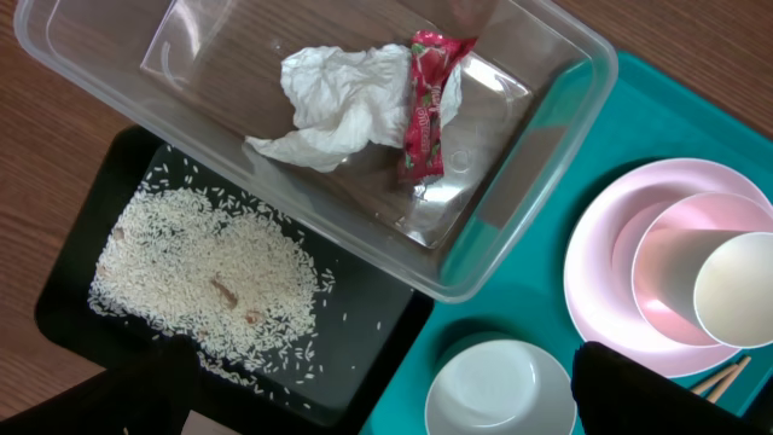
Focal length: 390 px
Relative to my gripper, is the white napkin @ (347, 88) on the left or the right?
Left.
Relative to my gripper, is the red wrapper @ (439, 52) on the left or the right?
Right.
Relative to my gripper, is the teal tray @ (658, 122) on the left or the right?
Right.
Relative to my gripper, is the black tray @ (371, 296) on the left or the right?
Left.
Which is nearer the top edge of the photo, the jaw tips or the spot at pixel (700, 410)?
The jaw tips.
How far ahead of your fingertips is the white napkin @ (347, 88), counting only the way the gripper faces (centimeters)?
23 cm.
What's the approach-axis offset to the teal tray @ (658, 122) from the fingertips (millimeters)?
260 mm.
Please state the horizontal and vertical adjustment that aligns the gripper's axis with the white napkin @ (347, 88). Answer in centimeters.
Left by 3 cm, then up by 3 cm.
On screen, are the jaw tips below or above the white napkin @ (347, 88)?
Below.
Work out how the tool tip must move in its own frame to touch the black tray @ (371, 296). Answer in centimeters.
Left by 1 cm, then down by 14 cm, then forward by 21 cm.
